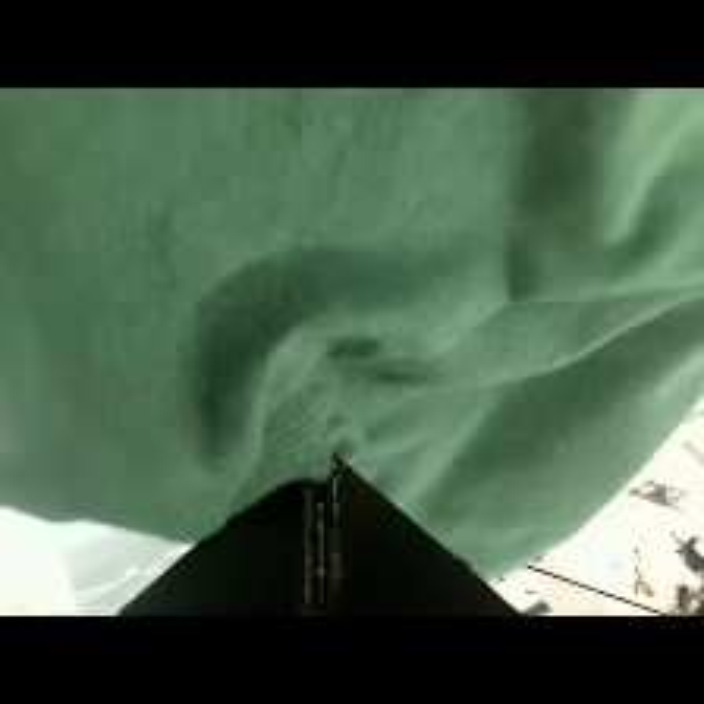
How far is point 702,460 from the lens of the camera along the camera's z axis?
0.333 m
